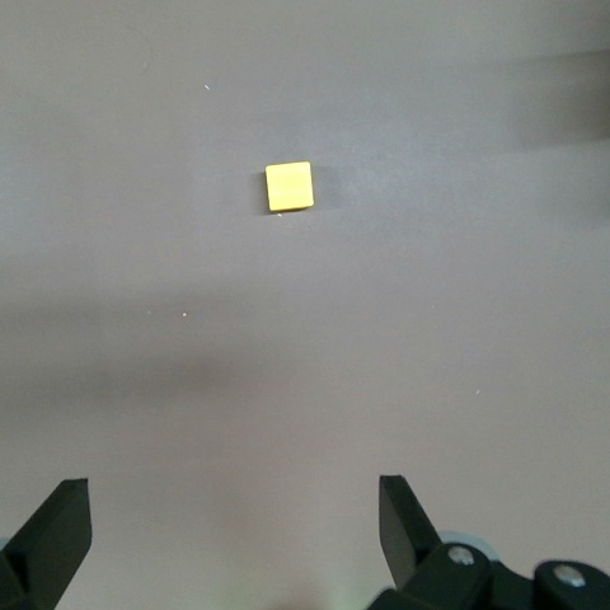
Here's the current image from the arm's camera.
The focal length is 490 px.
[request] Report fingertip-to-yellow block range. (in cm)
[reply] 43.9 cm
